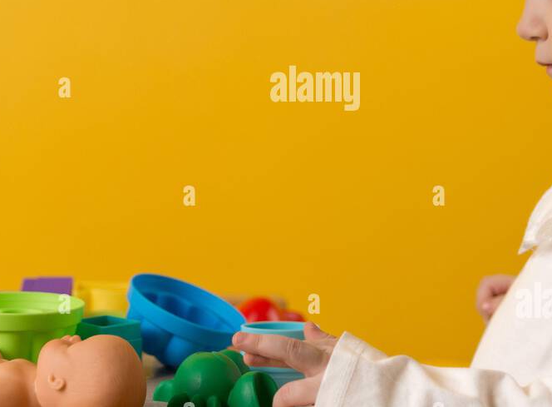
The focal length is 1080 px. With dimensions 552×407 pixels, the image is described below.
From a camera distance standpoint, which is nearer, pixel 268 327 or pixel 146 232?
pixel 268 327

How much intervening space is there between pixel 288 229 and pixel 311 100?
1.00 feet

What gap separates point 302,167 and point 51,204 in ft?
1.91

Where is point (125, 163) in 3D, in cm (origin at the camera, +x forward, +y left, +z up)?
(249, 35, 9)

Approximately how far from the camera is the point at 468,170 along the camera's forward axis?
2.49 m

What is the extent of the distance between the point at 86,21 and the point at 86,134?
10.2 inches

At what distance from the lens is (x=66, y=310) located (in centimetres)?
90

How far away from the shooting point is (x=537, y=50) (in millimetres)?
979

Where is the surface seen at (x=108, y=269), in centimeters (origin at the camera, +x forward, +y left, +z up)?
(249, 38, -15)

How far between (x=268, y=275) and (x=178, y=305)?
137 centimetres

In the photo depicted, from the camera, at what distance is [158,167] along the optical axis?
2.49 m

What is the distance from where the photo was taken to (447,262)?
251cm

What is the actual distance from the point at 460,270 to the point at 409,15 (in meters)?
0.61

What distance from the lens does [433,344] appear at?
100 inches

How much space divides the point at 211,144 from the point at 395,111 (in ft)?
1.41

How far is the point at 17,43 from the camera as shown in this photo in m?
2.46

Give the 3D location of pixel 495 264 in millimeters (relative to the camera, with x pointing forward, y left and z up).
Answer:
(2503, -510, -141)

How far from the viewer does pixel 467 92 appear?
2479 mm

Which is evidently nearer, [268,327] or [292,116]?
[268,327]

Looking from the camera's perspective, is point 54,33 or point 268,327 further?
point 54,33

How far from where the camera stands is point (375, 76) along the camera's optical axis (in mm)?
2463
